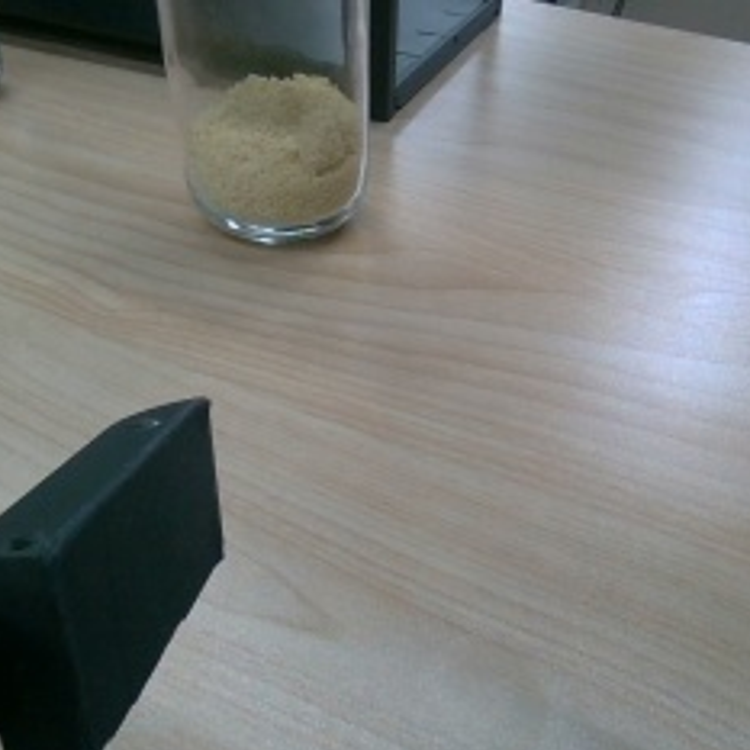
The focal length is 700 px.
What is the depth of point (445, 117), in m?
0.325
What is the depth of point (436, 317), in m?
0.212
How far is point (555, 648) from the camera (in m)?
0.136
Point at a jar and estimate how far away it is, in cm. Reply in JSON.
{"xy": [265, 56], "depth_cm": 19.0}
